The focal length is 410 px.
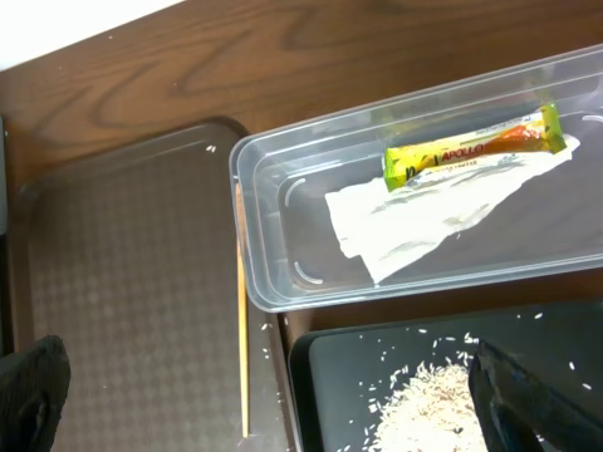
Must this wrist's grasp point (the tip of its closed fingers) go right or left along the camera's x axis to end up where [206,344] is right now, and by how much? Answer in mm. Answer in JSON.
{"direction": "left", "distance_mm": 84}

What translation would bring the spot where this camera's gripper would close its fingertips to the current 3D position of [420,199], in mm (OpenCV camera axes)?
(108, -57, 258)

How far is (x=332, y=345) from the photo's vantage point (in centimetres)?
37.2

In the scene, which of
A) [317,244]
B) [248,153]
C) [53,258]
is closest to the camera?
[248,153]

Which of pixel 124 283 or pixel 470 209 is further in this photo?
pixel 124 283

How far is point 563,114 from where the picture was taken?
1.159 feet

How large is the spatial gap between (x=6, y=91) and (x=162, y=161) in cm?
26.0

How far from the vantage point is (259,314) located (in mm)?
388

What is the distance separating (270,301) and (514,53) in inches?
12.14

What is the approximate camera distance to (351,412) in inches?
14.23

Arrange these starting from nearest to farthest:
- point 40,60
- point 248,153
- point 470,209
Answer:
point 248,153, point 470,209, point 40,60

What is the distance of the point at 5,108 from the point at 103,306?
29.8 cm

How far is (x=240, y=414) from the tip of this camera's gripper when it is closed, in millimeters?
321

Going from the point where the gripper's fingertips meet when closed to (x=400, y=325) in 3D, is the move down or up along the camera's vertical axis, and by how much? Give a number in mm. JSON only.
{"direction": "down", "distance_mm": 52}

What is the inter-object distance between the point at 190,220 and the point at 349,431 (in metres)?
0.249

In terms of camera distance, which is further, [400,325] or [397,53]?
[397,53]

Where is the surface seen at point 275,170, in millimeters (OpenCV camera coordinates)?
(-25, -52, 381)

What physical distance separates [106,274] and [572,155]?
45.2 cm

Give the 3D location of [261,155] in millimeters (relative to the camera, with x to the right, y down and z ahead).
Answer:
(-32, -56, 321)

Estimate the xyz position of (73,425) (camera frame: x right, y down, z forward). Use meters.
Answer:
(-0.242, 0.211, 0.410)

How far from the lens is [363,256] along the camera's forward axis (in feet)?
1.189

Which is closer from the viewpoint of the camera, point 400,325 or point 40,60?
point 400,325

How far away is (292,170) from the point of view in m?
0.388

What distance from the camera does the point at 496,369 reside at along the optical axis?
0.091 meters

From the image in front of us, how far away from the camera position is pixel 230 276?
15.65 inches

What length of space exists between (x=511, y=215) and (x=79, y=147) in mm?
453

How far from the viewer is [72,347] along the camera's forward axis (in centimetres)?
42.2
